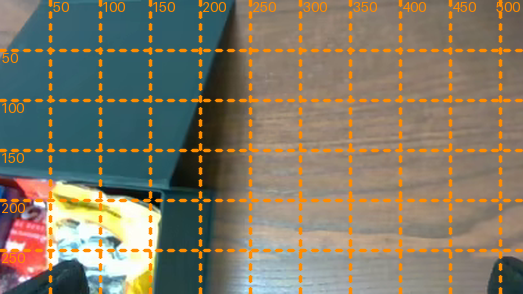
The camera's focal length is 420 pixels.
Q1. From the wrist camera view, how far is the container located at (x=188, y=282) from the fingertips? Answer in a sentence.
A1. The gap between the jaw tips and the container located at (x=188, y=282) is about 22.7 centimeters.

